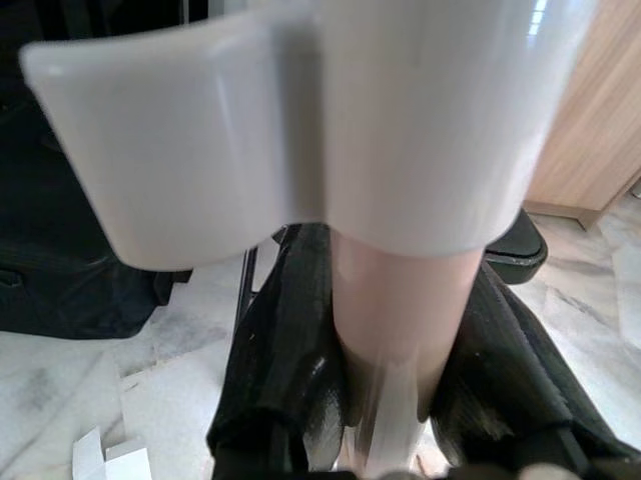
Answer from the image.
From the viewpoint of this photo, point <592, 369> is 911 mm away.
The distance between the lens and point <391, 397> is 62 mm.
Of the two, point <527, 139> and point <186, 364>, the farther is point <186, 364>.
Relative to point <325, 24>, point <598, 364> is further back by 875 mm.
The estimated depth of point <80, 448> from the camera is 608 mm.
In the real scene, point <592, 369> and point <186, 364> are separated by 874 mm, point to point.
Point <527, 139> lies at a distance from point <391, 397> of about 42 mm.
